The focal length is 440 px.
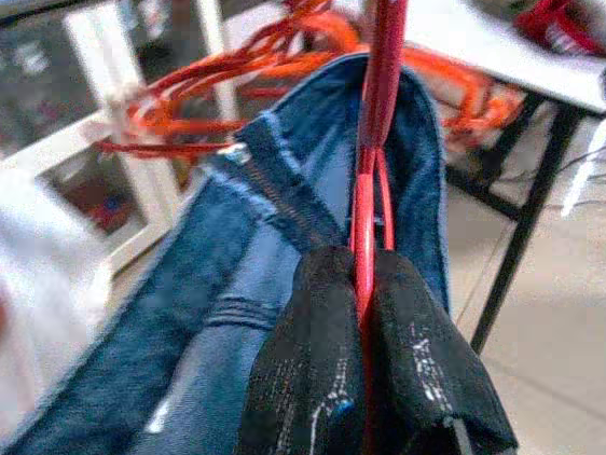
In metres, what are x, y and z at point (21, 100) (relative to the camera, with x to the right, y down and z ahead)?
(-0.570, -0.256, 0.882)

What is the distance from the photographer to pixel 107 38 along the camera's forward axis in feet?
2.969

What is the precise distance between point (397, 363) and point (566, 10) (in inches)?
27.18

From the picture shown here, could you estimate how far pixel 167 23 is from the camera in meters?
1.023

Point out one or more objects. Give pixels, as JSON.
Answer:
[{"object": "red hanger", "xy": [381, 104]}]

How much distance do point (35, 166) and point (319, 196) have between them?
91.1 cm

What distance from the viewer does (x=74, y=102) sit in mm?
932

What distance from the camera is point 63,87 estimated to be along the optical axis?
2.973ft

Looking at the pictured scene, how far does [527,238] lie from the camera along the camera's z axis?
676 millimetres

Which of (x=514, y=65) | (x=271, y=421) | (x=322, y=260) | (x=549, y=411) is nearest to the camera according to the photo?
(x=271, y=421)

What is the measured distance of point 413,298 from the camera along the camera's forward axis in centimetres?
7.2

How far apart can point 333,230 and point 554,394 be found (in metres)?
0.973

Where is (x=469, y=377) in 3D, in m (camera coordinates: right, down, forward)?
(0.023, 0.021, 0.061)

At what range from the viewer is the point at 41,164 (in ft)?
2.909

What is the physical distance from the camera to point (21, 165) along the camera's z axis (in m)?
0.858

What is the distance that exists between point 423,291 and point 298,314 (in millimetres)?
22

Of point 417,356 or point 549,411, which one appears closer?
point 417,356

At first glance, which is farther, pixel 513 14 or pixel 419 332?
pixel 513 14
